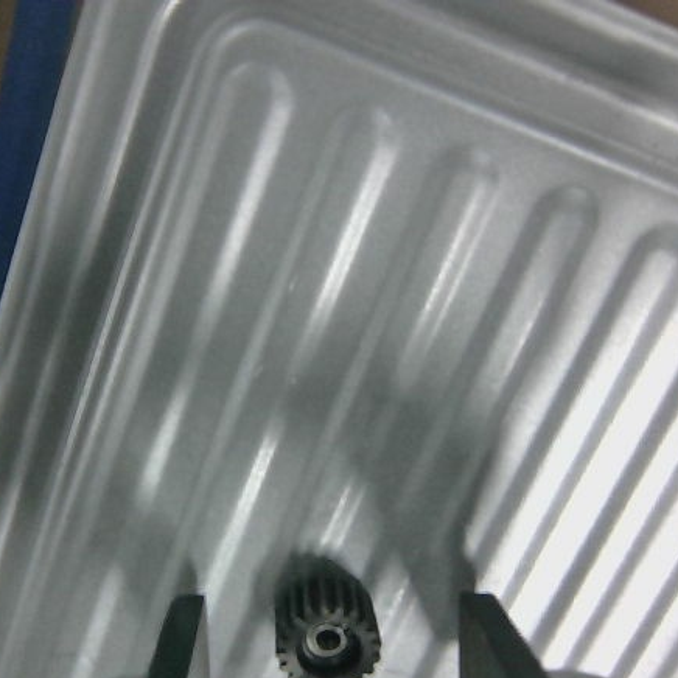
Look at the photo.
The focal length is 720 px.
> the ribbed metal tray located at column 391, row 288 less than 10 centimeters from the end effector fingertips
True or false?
true
